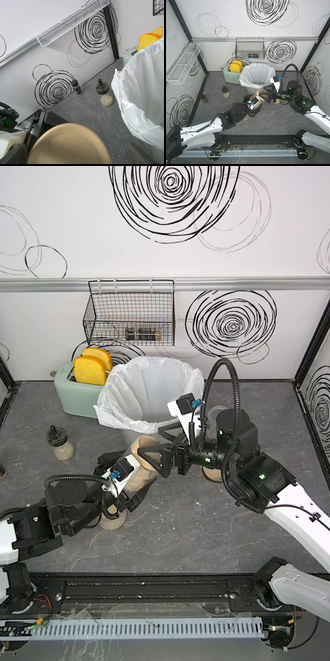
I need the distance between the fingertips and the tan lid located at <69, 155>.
0.01 m
